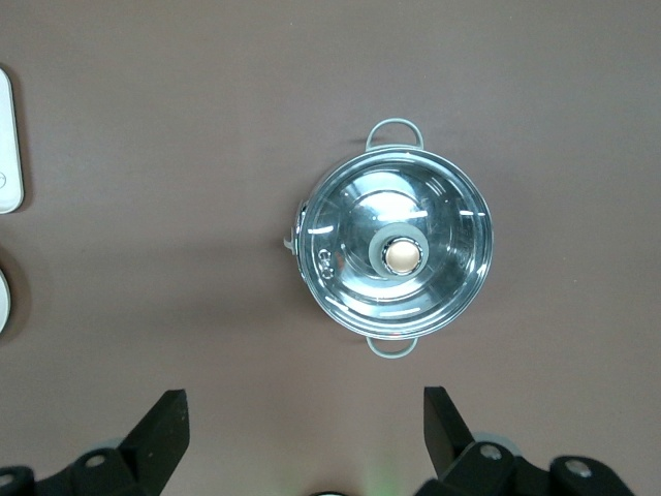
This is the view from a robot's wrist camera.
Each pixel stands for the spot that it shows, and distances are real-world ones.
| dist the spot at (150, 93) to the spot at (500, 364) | 0.696 meters. |
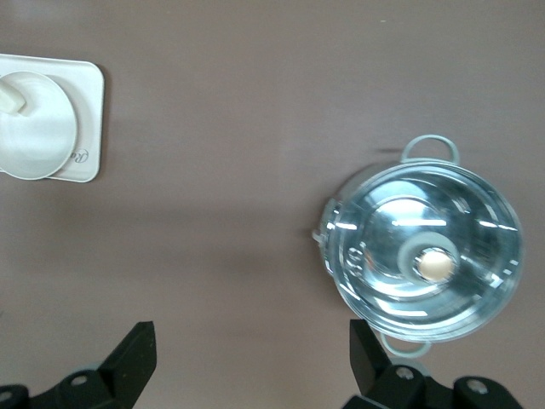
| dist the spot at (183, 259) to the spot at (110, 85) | 0.346 meters. |
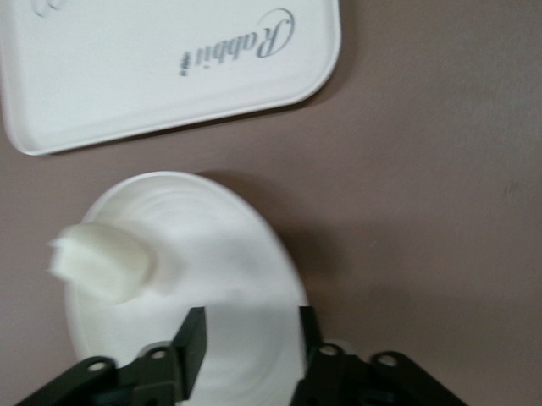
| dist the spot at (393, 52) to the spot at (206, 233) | 0.160 meters. |
